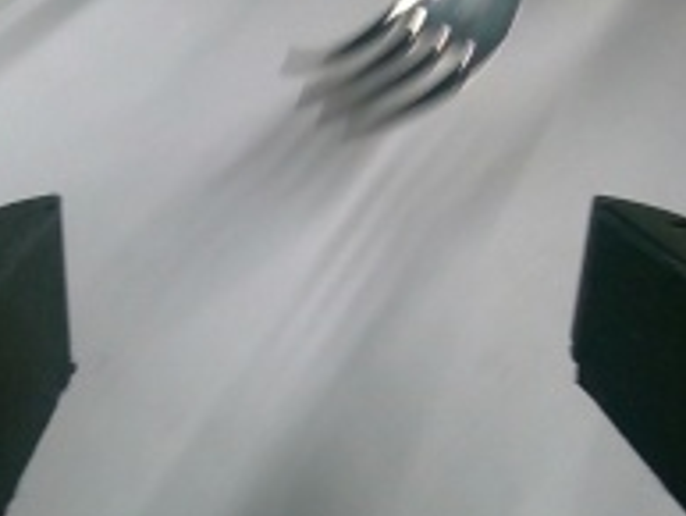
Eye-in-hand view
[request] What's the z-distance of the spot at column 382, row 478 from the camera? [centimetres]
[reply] About 14.7 centimetres.
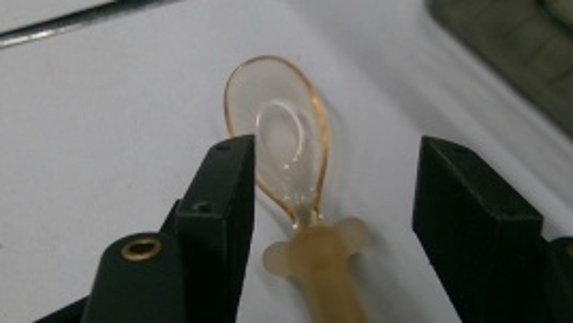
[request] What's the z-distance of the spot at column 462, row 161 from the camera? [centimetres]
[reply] About 8.3 centimetres.
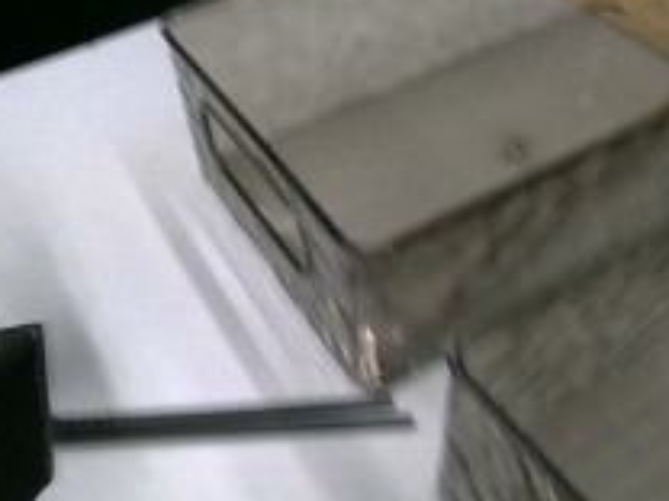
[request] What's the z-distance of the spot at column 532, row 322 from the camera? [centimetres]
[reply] About 18.9 centimetres.
